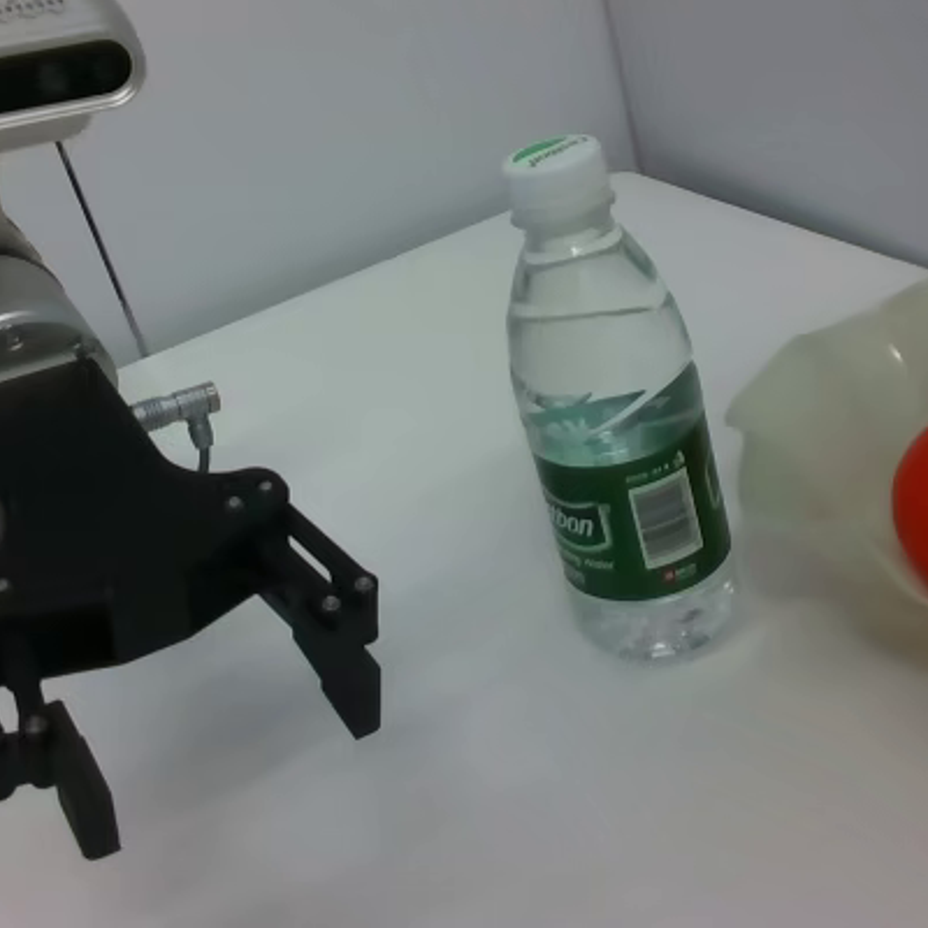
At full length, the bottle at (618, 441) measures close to 182 mm.
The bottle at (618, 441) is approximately 60 mm in width.
